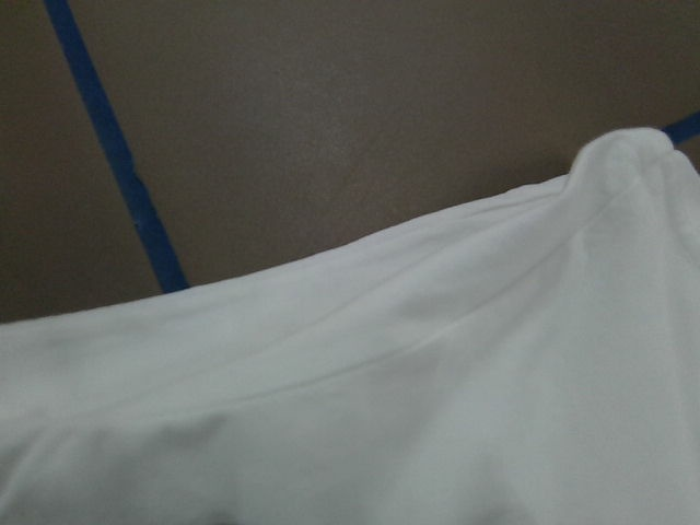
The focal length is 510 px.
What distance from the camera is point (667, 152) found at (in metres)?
0.219

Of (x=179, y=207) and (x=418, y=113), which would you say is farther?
(x=418, y=113)

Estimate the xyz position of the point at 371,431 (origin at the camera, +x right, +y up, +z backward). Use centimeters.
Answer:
(0.7, -5.9, -17.4)

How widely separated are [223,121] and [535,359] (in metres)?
0.161

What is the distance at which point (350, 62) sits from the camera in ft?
0.781

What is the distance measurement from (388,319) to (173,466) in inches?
3.47

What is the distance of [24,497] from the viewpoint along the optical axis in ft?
0.531

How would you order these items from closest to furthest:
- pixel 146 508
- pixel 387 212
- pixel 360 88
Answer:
pixel 146 508
pixel 387 212
pixel 360 88

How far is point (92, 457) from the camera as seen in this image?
0.168m

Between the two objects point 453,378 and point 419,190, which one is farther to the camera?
point 419,190

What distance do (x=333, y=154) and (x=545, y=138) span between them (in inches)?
3.80

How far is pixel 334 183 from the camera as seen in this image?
8.40 inches

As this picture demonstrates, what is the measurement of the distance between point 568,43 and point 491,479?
208 mm

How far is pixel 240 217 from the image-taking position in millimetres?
205

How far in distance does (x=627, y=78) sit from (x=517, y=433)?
181 millimetres

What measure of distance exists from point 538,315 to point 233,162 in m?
0.138

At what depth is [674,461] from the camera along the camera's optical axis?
174mm

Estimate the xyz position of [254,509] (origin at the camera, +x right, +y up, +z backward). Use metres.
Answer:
(-0.031, -0.080, -0.164)

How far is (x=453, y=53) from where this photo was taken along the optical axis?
244mm

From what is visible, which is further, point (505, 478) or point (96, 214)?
point (96, 214)

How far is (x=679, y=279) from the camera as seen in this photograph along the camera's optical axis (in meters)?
0.202

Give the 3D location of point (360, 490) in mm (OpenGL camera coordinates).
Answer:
(3, -76, -168)

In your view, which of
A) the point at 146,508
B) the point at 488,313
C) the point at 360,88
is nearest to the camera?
the point at 146,508
